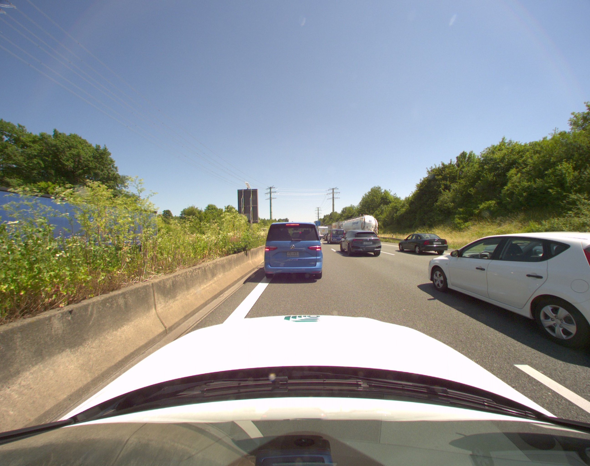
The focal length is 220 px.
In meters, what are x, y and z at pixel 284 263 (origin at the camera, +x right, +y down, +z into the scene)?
(-0.45, 0.97, 6.74)

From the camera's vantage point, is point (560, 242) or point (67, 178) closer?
point (560, 242)

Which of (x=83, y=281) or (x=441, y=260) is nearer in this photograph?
(x=83, y=281)

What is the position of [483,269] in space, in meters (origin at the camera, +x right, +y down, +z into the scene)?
(3.47, 0.70, 4.15)

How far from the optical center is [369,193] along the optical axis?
7462cm

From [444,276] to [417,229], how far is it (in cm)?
3332

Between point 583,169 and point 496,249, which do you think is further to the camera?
point 583,169

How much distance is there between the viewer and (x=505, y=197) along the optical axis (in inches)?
925

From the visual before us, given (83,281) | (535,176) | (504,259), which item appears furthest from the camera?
(535,176)

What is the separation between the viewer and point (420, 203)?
38464 mm

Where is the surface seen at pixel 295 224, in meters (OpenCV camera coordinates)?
(-0.12, -0.22, 6.84)

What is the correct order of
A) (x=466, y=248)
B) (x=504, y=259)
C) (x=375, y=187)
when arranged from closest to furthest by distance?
(x=504, y=259), (x=466, y=248), (x=375, y=187)

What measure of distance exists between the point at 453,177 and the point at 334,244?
2339 centimetres

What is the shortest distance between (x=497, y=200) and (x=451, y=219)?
6.46 meters

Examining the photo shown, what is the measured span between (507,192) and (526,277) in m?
27.6

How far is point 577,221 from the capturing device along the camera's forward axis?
15.1 metres

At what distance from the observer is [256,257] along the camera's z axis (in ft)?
34.8

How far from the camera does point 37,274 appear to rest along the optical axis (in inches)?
85.0

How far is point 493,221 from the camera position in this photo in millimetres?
23517

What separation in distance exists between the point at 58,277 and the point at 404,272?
866 centimetres

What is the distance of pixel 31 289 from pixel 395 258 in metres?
13.0

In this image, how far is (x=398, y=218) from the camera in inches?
1742

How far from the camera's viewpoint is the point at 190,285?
15.0 feet
